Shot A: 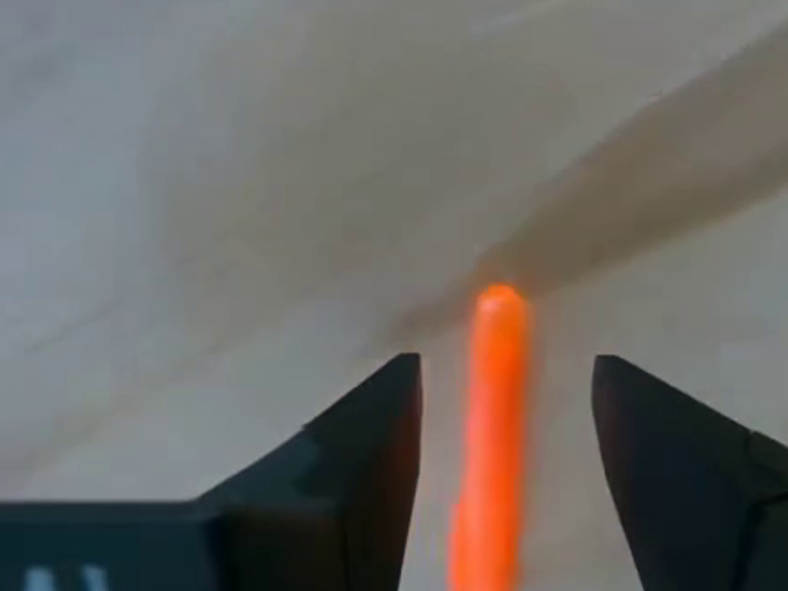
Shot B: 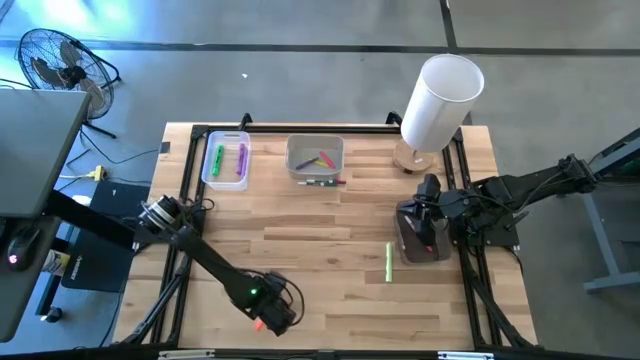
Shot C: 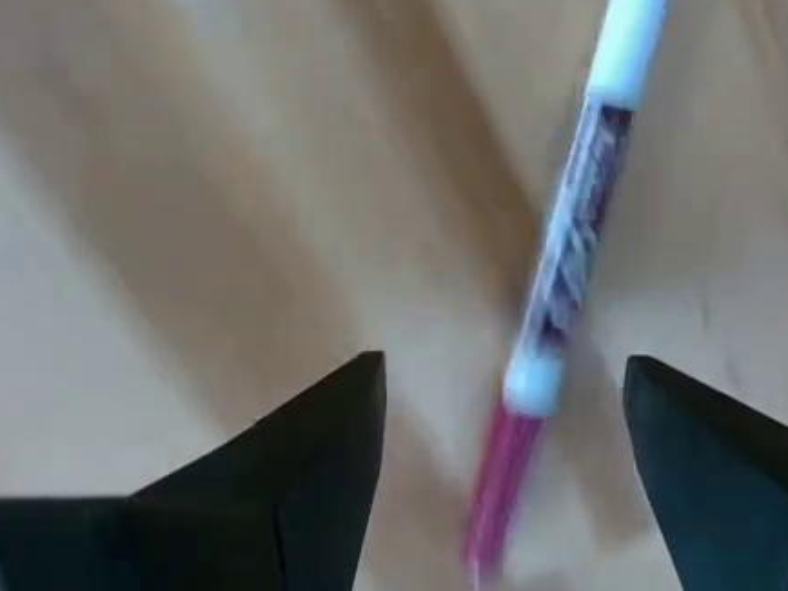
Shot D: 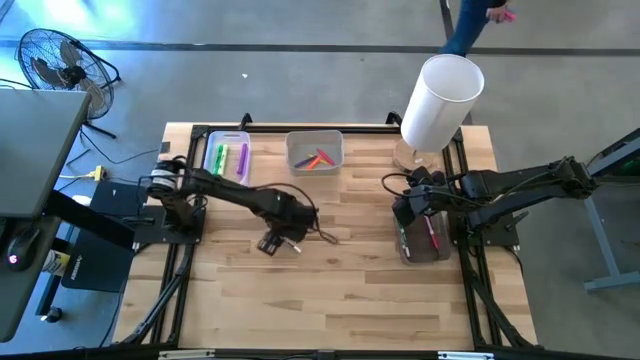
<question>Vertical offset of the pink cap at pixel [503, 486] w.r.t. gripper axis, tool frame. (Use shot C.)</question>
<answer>I'd say 1.4 in down.</answer>
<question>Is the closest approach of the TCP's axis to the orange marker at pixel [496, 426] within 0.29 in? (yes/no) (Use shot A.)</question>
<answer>no</answer>
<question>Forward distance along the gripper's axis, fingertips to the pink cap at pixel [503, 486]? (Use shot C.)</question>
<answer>Approx. 0.6 in.</answer>
